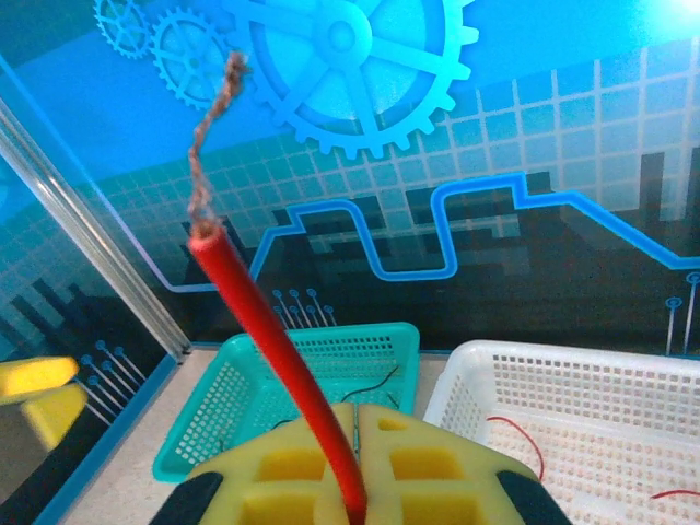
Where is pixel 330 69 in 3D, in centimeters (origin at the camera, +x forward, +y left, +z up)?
(49.2, 2.4, 22.8)

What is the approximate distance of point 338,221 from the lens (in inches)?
24.78

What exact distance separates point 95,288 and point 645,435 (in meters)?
0.92

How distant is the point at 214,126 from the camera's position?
0.59m

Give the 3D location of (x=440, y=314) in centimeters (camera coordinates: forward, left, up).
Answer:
(67.9, -14.0, -7.5)

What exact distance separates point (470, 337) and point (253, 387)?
386mm

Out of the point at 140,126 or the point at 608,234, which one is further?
the point at 140,126

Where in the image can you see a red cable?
[261,339]

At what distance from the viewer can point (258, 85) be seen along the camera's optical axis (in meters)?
0.53

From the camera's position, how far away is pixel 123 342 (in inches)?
34.56

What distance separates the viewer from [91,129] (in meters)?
0.67

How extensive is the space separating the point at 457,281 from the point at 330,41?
36.0cm

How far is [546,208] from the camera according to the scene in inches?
20.16

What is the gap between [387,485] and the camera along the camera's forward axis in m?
0.06

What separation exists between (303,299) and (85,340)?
433mm

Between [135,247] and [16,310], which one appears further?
[135,247]

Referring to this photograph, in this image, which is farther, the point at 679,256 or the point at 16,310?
the point at 16,310

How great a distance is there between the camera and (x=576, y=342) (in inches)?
24.61
